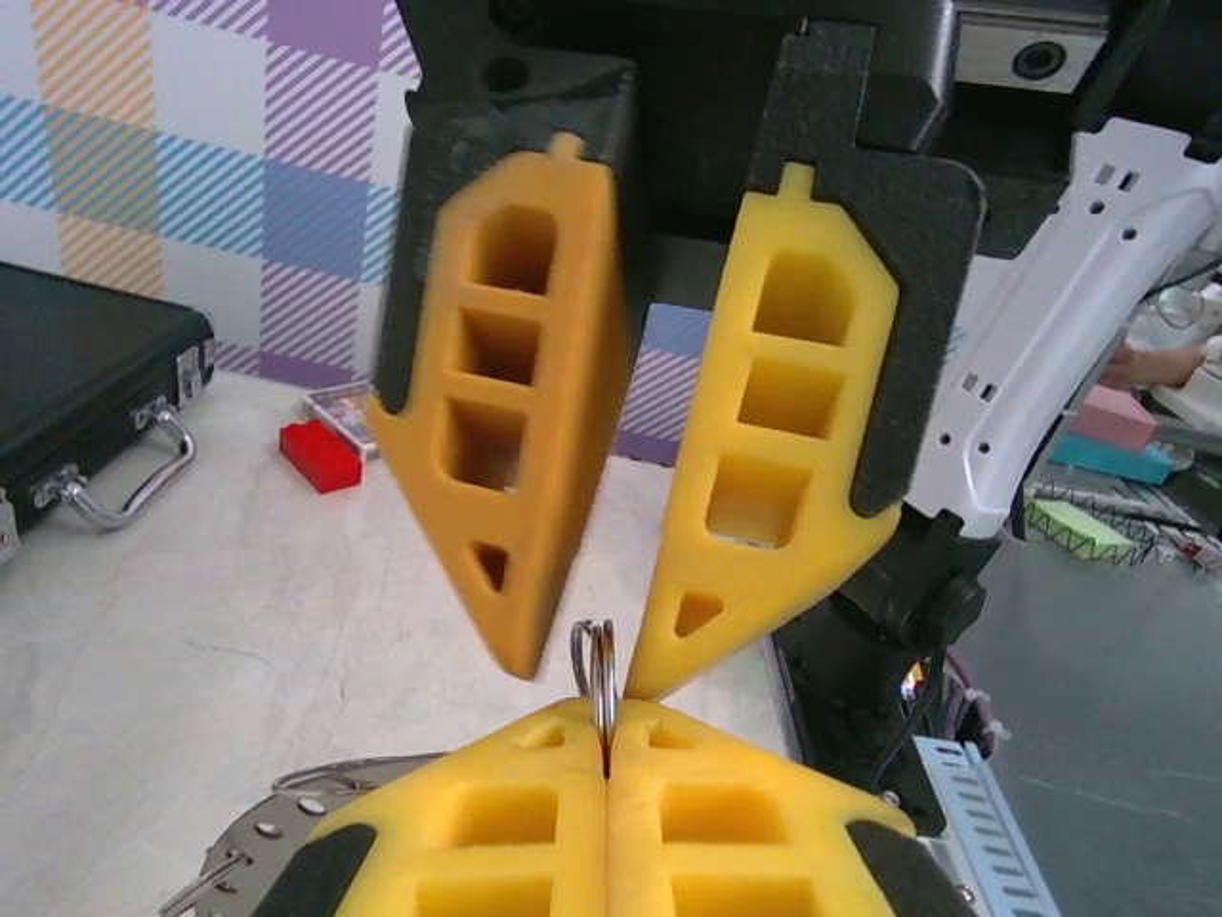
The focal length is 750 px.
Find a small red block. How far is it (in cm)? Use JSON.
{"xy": [329, 463], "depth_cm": 52.4}
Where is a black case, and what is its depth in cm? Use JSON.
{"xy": [90, 354], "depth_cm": 48.1}
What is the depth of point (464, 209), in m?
0.091
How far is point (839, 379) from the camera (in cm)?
8.3
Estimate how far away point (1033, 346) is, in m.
0.356
